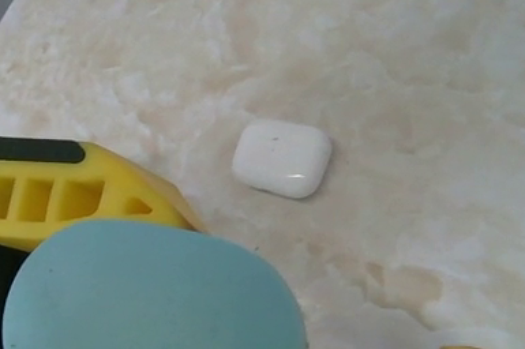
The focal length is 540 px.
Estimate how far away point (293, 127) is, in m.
0.32
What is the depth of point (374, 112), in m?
0.32
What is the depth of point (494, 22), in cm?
29.9
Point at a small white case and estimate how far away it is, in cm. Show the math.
Position in the image: (282, 160)
Endpoints: (238, 144), (325, 170)
Size in the image = sqrt((325 - 238)^2 + (170 - 144)^2) = 91 px
True size: about 5.7 cm
Distance = focal length * true size / size in the image = 540 * 5.7 / 91 = 33.8 cm
